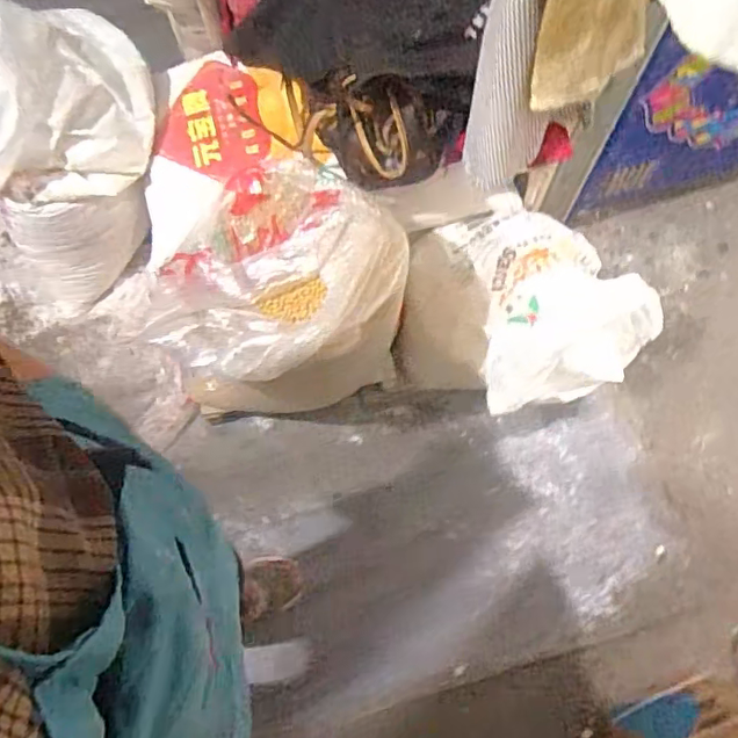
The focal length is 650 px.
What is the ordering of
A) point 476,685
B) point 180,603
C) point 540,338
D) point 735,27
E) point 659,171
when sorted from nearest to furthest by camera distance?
point 180,603 → point 735,27 → point 540,338 → point 476,685 → point 659,171

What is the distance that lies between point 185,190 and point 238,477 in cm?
56.9

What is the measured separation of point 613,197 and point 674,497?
0.653m

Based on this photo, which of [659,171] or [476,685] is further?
[659,171]

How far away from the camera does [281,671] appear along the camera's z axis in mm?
1209

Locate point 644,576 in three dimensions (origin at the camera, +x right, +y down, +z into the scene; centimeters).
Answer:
(52.4, 38.9, 124.2)

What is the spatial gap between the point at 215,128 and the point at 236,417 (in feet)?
1.853

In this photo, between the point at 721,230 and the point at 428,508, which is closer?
the point at 428,508

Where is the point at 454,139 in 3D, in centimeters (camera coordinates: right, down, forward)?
(14.2, -38.1, 105.1)

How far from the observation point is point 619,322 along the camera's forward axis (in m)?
1.111

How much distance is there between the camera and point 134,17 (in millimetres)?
1789

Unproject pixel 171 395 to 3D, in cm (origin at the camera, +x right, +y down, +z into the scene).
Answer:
(-39.9, 4.9, 134.5)

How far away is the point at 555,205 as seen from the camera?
51.13 inches

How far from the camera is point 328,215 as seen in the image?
99.9cm

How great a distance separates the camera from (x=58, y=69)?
41.92 inches

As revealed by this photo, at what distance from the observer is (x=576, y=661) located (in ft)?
3.911

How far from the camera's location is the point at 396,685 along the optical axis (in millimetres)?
1209

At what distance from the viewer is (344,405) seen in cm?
135.7

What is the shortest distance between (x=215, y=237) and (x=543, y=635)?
36.13 inches

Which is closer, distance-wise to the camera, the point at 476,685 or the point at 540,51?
the point at 540,51

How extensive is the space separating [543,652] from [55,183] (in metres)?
1.208

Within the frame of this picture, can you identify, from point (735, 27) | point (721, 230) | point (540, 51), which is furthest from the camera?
point (721, 230)

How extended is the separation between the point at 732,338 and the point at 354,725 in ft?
3.640
